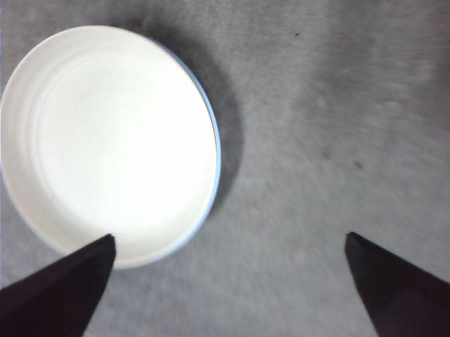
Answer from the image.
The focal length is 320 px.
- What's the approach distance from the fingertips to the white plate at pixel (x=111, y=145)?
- 18 cm
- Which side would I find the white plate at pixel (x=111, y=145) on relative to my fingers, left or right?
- left
